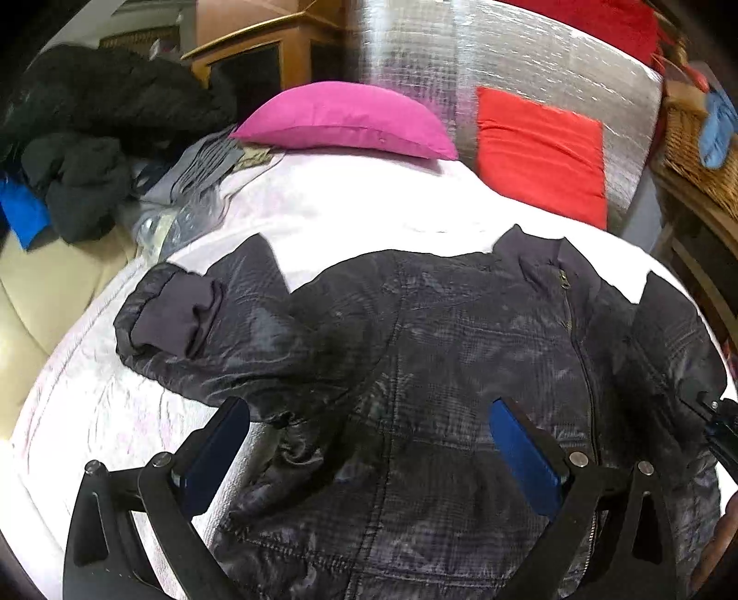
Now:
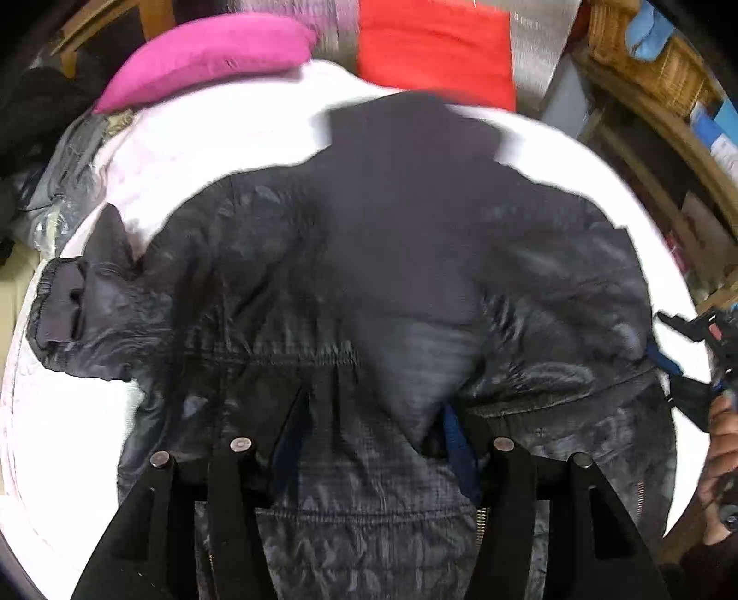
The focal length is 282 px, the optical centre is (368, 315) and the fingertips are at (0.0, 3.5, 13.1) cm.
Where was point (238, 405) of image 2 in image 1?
[403, 477]
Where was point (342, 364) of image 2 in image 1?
[496, 453]
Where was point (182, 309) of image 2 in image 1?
[355, 373]
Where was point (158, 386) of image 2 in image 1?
[320, 443]
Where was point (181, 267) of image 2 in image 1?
[356, 329]
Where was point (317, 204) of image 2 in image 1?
[479, 305]
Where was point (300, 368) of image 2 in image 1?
[464, 450]
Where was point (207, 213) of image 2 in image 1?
[371, 282]
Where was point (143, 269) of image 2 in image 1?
[304, 317]
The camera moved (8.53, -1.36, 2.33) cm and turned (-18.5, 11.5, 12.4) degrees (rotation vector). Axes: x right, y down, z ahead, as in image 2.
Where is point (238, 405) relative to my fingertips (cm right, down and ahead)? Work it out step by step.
Match in image 1: (403, 477)
Lens distortion: too large to triangulate
Depth by eye ≈ 15.5 cm
Right of the camera ≈ -8.0 cm
Down from the camera ≈ 5.5 cm
Offset = (right, down, depth) - fingertips = (-8.0, 5.5, 15.5) - (0.0, 3.5, 13.1) = (-8.0, 2.0, 2.4) cm
Is that point where the fingertips would close? no
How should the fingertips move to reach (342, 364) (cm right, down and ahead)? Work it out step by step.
Match in image 1: (496, 453)
Lens distortion: too large to triangulate
Depth by eye ≈ 17.4 cm
Right of the camera = (x - centre x) × depth / focal length = (342 - 368) × 17.4 / 282 = -1.6 cm
Down from the camera = (y - centre y) × depth / focal length = (364 - 315) × 17.4 / 282 = 3.0 cm
Offset = (right, down, depth) - fingertips = (-1.6, 3.0, 17.4) - (0.0, 3.5, 13.1) = (-1.6, -0.5, 4.3) cm
Is that point where the fingertips would close? no
